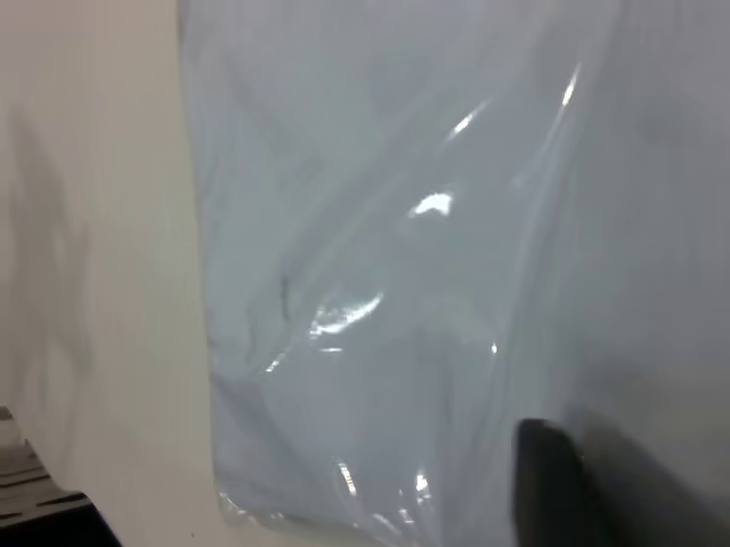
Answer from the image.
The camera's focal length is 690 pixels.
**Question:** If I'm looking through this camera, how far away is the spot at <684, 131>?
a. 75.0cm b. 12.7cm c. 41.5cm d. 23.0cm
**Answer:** b. 12.7cm

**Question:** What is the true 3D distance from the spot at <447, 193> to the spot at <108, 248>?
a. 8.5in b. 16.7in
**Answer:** a. 8.5in

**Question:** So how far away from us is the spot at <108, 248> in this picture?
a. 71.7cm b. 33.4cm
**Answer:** b. 33.4cm

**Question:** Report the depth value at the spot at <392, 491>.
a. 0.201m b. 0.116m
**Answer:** a. 0.201m

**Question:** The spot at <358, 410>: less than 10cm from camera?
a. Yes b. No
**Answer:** b. No

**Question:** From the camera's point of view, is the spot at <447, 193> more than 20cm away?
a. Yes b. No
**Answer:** b. No

